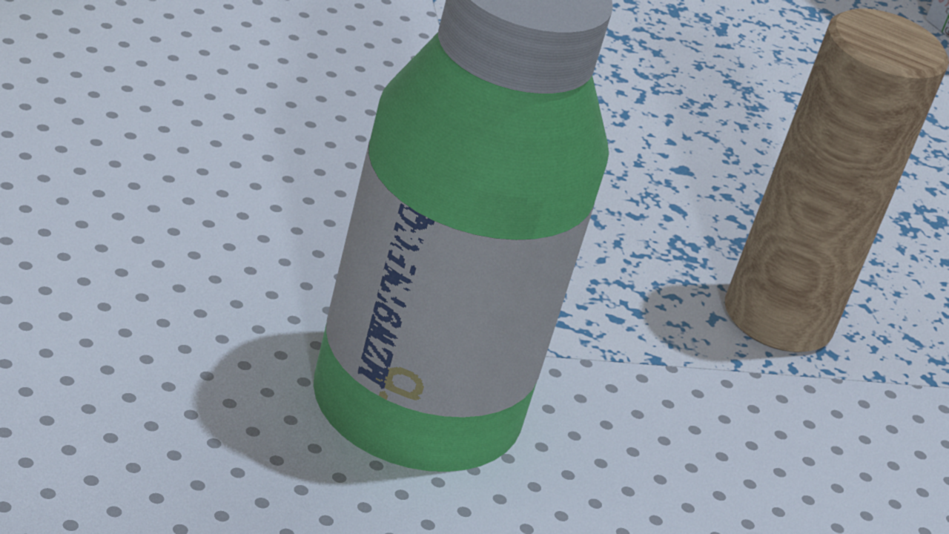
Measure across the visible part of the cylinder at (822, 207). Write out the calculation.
True size ~ 8.1 cm
Opposite edges: (768, 346), (899, 16)
Apparent size = sqrt((899 - 768)**2 + (346 - 16)**2) = 355 px
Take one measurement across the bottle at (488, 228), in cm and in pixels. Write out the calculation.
True size ~ 4.4 cm
Opposite edges: (356, 197), (579, 250)
Apparent size = sqrt((579 - 356)**2 + (250 - 197)**2) = 229 px
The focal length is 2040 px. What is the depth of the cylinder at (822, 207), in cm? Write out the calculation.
Depth = focal length * true size / apparent size = 2040 * 8.1 / 355 = 46.5 cm
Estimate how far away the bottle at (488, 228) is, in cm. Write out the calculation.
Depth = focal length * true size / apparent size = 2040 * 4.4 / 229 = 39.2 cm
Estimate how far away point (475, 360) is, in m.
0.396
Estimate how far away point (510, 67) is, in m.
0.365
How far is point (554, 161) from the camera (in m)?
0.374
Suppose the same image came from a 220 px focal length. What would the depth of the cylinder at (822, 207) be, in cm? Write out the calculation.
Depth = focal length * true size / apparent size = 220 * 8.1 / 355 = 5.0 cm
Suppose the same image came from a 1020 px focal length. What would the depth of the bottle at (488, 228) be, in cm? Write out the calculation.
Depth = focal length * true size / apparent size = 1020 * 4.4 / 229 = 19.6 cm
